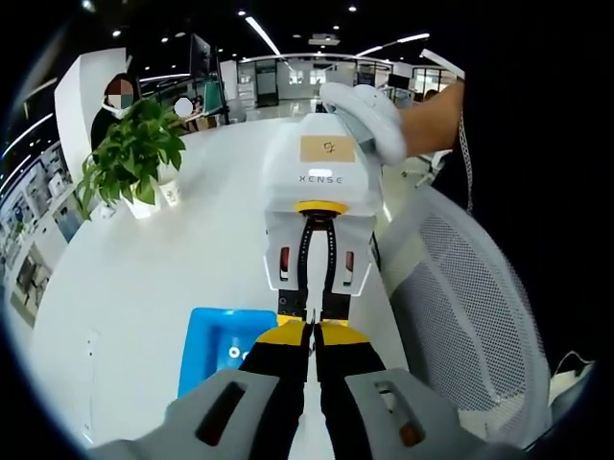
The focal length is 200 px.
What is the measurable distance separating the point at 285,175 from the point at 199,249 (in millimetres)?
372

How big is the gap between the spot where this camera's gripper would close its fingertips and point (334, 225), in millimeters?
74

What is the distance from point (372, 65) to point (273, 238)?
21.232ft

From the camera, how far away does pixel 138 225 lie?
0.447m

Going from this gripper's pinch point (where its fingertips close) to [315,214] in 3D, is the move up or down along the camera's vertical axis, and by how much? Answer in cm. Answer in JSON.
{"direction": "up", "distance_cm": 6.8}

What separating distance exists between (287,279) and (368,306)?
0.191m

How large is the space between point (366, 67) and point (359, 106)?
6.395 m

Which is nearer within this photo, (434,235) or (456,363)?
(456,363)

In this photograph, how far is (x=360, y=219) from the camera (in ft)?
0.487

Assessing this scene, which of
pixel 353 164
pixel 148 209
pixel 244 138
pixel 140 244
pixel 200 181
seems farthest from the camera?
pixel 244 138

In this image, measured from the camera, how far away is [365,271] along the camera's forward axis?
0.150 m

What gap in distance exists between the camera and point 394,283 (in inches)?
13.59

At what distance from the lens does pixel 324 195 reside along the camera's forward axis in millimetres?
94

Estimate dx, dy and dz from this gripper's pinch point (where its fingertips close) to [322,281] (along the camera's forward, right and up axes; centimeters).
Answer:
(21.4, 1.7, -2.4)

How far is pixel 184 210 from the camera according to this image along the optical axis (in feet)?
1.612

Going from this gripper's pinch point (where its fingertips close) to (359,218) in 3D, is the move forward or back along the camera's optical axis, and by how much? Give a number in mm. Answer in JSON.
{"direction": "forward", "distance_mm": 33}

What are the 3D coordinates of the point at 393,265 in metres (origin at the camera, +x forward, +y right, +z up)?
(0.354, 0.156, -0.065)

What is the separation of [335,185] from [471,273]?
248 mm

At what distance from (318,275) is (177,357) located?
0.905 feet

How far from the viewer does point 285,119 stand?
1.337m

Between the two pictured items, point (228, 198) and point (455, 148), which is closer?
point (455, 148)

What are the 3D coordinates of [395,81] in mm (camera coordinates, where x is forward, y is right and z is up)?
(3411, 1960, 3441)

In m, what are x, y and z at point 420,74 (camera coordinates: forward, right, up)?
(3.759, 3.102, 4.429)

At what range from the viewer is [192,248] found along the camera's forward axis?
38.4 centimetres

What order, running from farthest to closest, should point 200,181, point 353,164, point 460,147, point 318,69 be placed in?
point 318,69, point 200,181, point 460,147, point 353,164

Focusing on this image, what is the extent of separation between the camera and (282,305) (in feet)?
0.503
